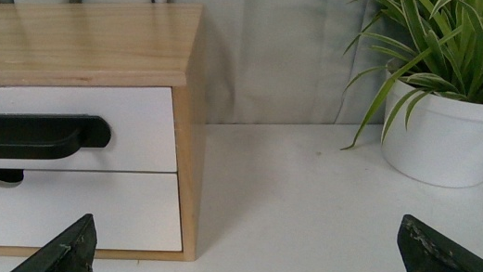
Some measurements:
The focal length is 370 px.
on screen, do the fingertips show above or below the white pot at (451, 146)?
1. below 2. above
1
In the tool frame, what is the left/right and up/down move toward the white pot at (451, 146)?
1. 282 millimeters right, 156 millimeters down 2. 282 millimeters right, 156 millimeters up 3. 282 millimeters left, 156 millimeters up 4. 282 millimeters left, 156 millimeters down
1
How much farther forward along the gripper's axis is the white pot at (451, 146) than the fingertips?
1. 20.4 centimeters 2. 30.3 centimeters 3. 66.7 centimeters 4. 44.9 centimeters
2
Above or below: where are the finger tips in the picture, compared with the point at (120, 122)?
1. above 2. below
2
